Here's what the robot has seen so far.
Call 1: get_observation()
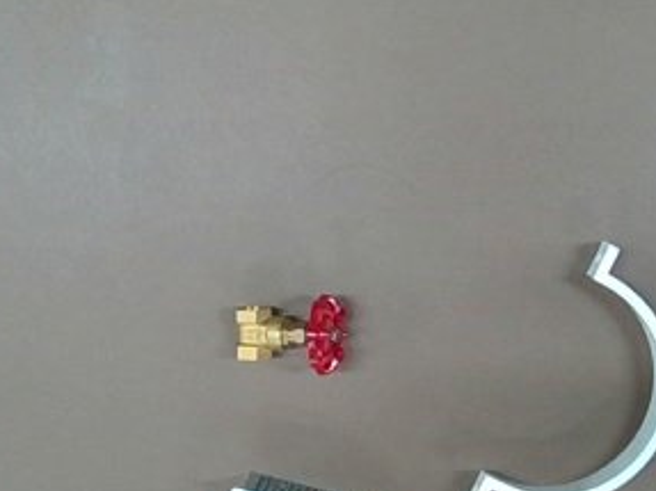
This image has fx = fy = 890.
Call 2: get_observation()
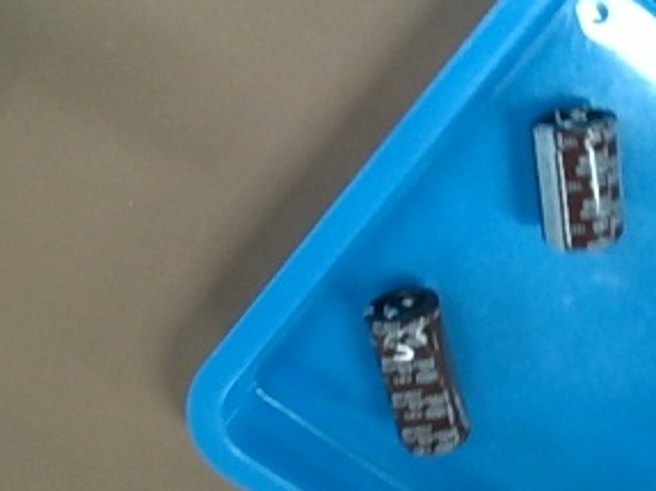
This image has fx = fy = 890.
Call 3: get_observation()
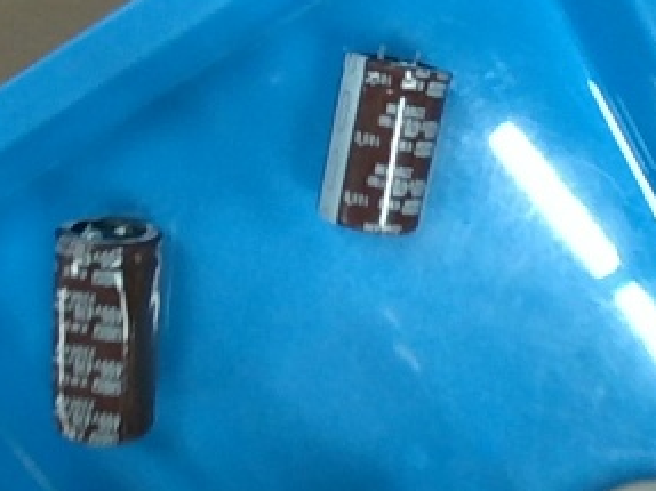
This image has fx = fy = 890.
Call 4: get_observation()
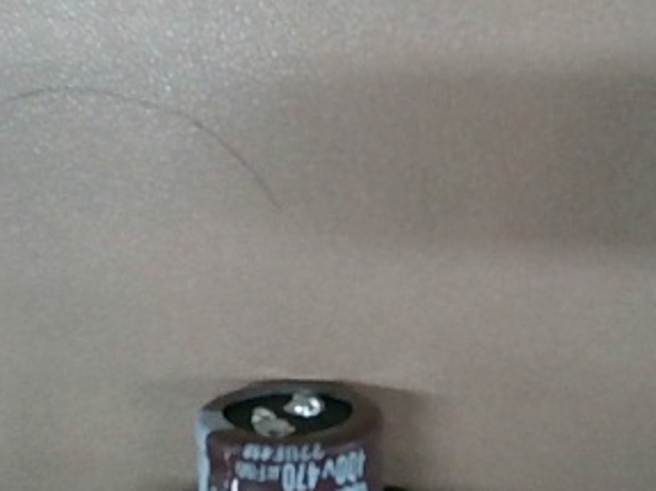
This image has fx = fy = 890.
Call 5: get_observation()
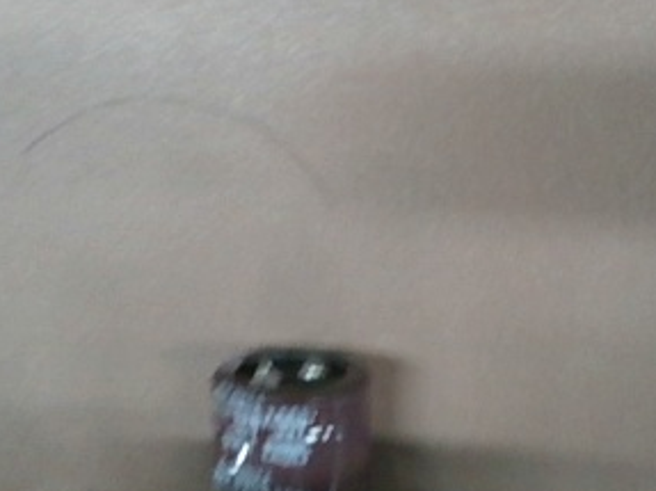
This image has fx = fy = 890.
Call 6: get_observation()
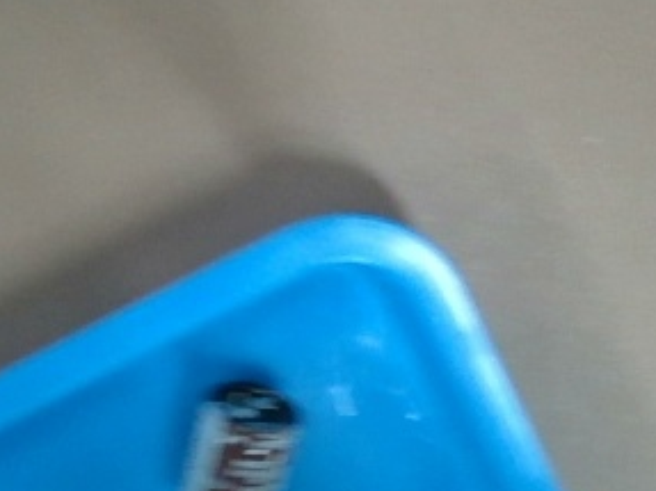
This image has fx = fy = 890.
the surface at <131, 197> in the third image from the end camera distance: 0.156 m
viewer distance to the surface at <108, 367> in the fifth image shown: 0.190 m
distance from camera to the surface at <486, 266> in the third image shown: 0.274 m
